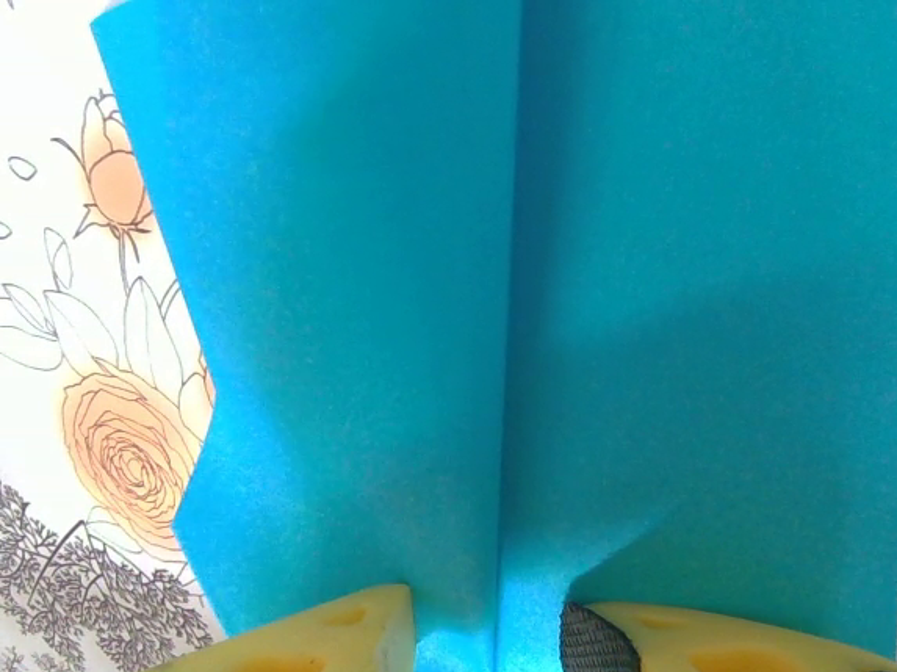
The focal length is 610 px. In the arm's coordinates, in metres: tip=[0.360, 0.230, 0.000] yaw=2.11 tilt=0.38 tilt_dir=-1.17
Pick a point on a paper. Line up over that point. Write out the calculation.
Paper: at (626, 314)
Where the gripper would land: (513, 608)
Offset right in the picture ≈ 0.015 m
Offset up in the picture ≈ 0.049 m
Picture right, in the arm's axes = (cos(yaw), sin(yaw)) = (cos(2.11), sin(2.11)) = (-0.513, 0.858)
Picture up, in the arm's axes = (-sin(yaw), cos(yaw)) = (-0.858, -0.513)
Move = offset right × picture right + offset up × picture up = 0.015 × (-0.513, 0.858) + 0.049 × (-0.858, -0.513) = (-0.050, -0.012) m
Goal = tip + move = (0.360, 0.230) + (-0.050, -0.012) = (0.310, 0.218) m
Length of the move = √((-0.050)² + (-0.012)²) = 0.051 m
Lined up already (within 0.02 m)? 0.051 ≥ 0.02, so no
